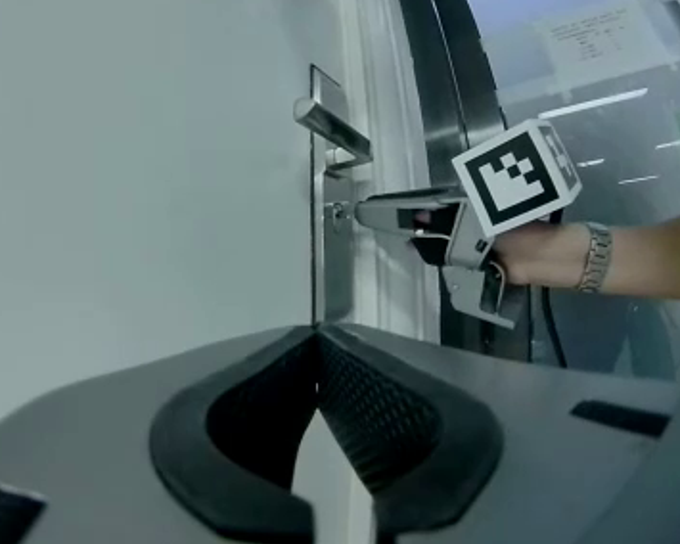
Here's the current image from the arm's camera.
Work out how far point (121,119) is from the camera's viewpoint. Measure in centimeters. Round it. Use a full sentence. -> The z-distance from the camera to point (121,119) is 14 cm.
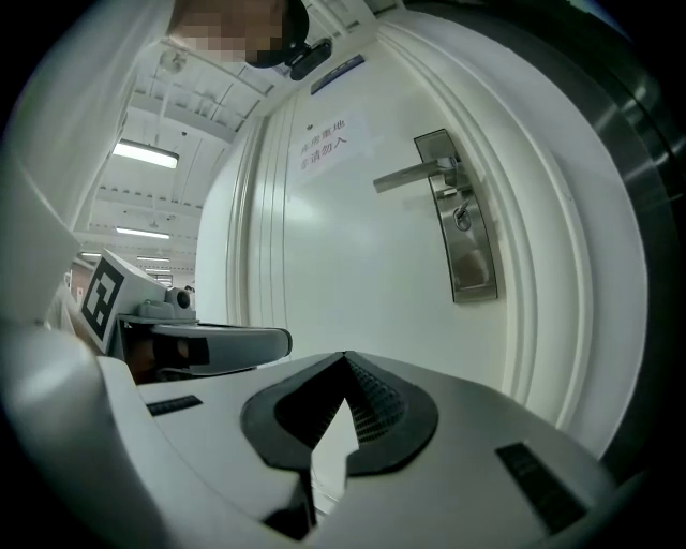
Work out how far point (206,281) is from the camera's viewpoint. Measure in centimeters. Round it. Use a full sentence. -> The z-distance from the camera to point (206,281) is 102 cm.
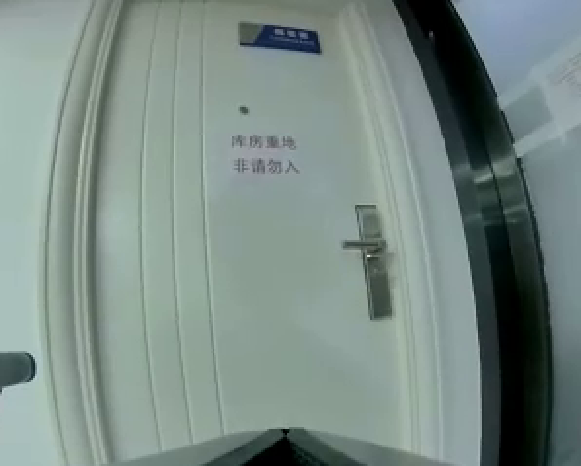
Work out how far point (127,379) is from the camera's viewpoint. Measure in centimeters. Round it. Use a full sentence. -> The z-distance from the camera to point (127,379) is 58 cm.
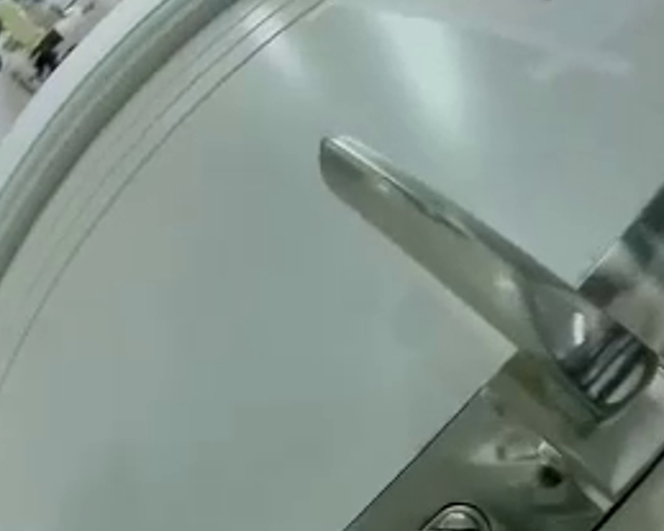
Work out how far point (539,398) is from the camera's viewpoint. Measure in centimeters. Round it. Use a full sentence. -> The z-distance from the camera to point (539,398) is 12 cm.
